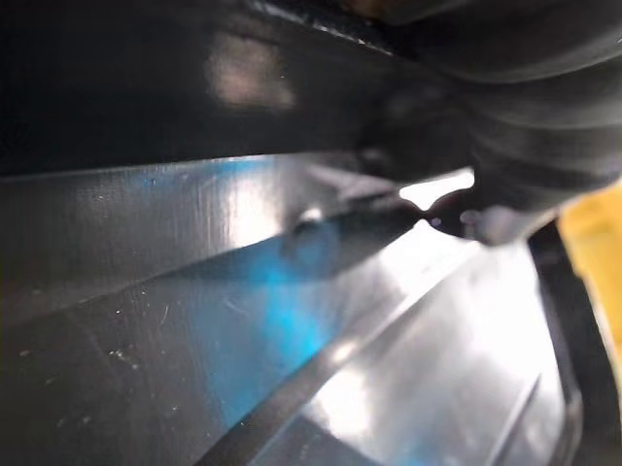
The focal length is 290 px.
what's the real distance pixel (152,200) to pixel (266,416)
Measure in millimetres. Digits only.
71
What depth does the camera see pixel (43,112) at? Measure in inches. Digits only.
2.2
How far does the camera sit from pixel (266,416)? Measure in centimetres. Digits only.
9.0
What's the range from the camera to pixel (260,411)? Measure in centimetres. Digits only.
8.8
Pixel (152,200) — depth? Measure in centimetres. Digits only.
7.2
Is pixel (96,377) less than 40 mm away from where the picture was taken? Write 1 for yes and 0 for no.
0
